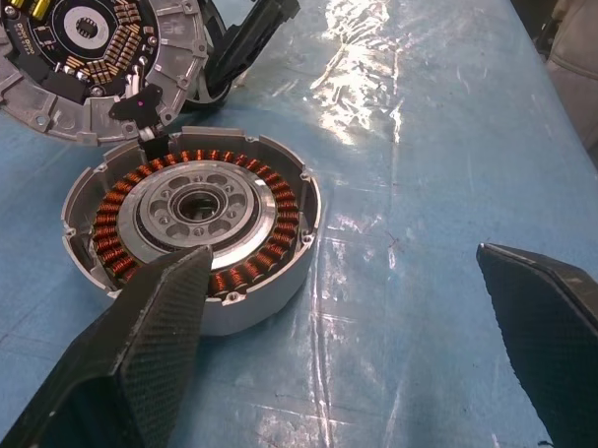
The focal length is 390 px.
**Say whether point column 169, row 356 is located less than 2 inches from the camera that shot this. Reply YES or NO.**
NO

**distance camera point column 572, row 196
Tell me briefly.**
The depth at point column 572, row 196 is 8.4 inches.

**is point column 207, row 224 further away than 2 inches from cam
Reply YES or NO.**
YES

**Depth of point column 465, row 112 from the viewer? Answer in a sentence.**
Measured from the camera, point column 465, row 112 is 10.3 inches away.

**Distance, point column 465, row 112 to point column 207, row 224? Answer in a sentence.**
Measured in 3D, the distance from point column 465, row 112 to point column 207, row 224 is 8.2 inches.

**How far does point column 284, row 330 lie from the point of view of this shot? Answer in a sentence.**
Along the camera's viewing axis, point column 284, row 330 is 5.9 inches out.

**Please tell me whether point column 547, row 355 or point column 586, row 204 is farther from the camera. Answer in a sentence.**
Between point column 547, row 355 and point column 586, row 204, the object deeper in the scene is point column 586, row 204.

